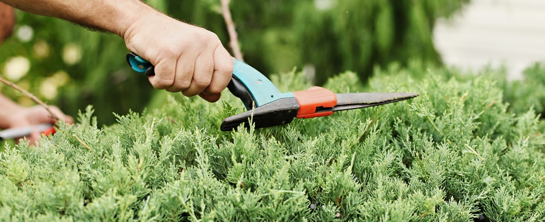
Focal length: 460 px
Which object, the garden shears at pixel column 277, row 101 or the teal handle at pixel column 239, row 72, has the longer longest side? Tell me briefly.
Larger one: the garden shears.
Can I get the width of the teal handle at pixel column 239, row 72? Tell me briefly.
3 centimetres or so.
Do you know how wide the orange plastic part at pixel column 314, row 102 is? Answer in a sentence.
My estimate is 4 centimetres.
How far away from the viewer does the orange plastic part at pixel column 314, row 102 sit? Tell me briefly.
51 centimetres or so.
